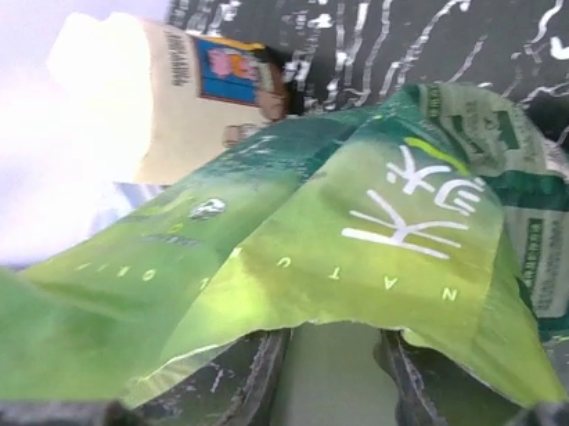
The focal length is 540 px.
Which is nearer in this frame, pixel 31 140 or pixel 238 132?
pixel 238 132

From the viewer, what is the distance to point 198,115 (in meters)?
0.378

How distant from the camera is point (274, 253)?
129mm

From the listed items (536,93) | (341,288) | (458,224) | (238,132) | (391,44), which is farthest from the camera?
(238,132)

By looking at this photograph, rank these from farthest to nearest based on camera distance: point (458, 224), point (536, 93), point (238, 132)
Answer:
point (238, 132)
point (536, 93)
point (458, 224)

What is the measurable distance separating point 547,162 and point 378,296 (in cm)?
13.8

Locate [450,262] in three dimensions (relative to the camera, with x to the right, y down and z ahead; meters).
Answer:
(0.040, 0.012, 0.127)

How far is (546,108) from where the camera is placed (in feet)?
0.837

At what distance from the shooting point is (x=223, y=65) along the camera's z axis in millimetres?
391

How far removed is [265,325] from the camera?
11.4 cm

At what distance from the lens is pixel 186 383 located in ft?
0.291

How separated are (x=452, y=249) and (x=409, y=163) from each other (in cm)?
4.0

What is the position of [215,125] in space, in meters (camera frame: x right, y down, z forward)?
(-0.047, -0.060, 0.386)

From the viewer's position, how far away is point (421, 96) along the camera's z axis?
215 mm

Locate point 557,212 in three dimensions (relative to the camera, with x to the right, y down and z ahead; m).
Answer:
(0.111, -0.001, 0.211)

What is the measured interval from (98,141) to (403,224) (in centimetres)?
33.1

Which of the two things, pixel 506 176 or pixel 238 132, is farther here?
pixel 238 132

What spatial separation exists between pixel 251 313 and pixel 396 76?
253 mm

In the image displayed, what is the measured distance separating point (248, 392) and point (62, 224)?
75.2 centimetres

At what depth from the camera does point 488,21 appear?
0.921 ft

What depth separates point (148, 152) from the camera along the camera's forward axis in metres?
0.373

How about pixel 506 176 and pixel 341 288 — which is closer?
pixel 341 288

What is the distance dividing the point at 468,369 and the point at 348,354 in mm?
28
